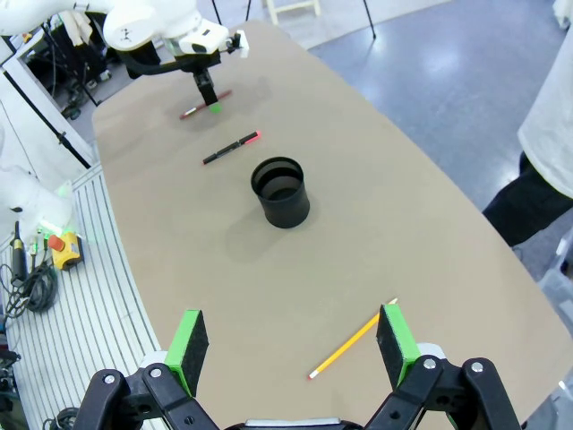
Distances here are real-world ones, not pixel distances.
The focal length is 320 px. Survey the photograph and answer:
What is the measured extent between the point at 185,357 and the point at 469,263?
50.7cm

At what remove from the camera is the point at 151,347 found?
0.64 metres

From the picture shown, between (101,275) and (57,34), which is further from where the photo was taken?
(57,34)

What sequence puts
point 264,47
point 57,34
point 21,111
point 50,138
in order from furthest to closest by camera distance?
point 57,34, point 50,138, point 21,111, point 264,47

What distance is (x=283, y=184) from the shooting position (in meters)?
0.56

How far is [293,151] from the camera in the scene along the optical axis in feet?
2.08

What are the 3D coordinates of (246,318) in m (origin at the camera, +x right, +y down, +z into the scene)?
(-0.065, 0.155, 0.507)

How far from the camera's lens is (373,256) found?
0.52 metres

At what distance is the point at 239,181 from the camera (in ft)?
2.04

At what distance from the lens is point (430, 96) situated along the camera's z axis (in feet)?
6.13

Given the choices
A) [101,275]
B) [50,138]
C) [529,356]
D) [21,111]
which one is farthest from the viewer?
[50,138]

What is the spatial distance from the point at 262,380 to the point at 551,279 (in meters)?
1.42

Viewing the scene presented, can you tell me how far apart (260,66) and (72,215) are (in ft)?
2.29

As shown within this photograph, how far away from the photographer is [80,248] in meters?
0.78

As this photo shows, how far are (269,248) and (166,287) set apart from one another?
201 mm

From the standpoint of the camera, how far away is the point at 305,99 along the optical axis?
2.270 ft

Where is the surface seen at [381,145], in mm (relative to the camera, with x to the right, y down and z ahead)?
(186, -151, 609)

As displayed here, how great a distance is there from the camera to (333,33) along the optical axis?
7.503ft

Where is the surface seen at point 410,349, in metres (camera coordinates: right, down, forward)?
(0.042, 0.044, 0.100)

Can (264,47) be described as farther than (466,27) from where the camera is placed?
No

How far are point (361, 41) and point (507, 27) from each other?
61.68 inches

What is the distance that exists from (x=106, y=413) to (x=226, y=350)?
441 mm

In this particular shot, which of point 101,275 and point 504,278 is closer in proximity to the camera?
point 504,278
